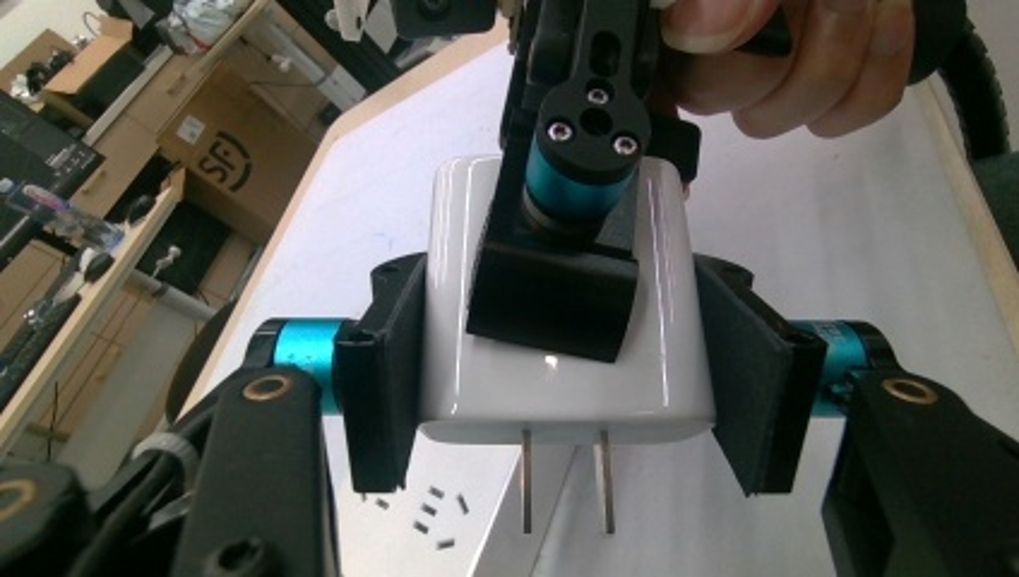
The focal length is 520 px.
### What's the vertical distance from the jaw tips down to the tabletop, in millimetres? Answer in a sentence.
The drop is 93 millimetres.

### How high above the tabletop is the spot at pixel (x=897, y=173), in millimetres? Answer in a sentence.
Its height is 0 millimetres.

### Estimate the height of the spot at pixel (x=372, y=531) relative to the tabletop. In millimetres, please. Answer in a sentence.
It's 30 millimetres up.

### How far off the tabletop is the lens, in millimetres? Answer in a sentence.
It's 172 millimetres up.

